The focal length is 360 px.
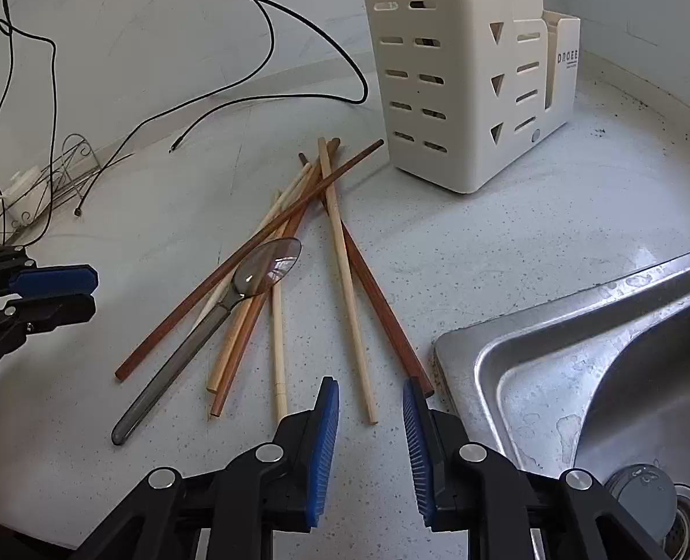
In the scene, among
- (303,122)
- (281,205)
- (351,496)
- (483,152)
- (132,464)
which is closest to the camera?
(351,496)

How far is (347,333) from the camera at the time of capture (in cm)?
17.7

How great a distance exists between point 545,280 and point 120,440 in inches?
9.92

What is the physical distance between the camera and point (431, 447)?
79mm

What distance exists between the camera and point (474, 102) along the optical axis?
17.6 centimetres

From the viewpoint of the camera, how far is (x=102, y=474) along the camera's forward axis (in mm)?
143

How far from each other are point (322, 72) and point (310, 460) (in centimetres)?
53.6

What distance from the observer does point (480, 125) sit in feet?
0.62

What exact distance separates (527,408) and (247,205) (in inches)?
9.66

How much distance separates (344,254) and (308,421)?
12.5 centimetres

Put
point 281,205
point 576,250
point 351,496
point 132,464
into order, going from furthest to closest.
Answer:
point 281,205, point 576,250, point 132,464, point 351,496

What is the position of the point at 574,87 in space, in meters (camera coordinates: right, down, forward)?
(0.220, -0.195, 0.257)

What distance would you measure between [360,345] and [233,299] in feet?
0.26

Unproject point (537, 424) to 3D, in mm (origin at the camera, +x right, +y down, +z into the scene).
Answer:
(85, 64, 132)

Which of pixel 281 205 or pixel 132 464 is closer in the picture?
pixel 132 464

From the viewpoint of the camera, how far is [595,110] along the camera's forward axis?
31.3cm

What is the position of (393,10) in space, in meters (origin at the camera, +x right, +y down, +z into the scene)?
(0.025, -0.159, 0.162)

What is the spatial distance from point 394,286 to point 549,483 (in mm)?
136

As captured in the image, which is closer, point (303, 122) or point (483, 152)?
point (483, 152)

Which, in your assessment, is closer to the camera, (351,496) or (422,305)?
(351,496)

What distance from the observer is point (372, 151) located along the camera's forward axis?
10.76 inches

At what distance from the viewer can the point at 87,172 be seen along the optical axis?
492 mm

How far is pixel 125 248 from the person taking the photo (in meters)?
0.29
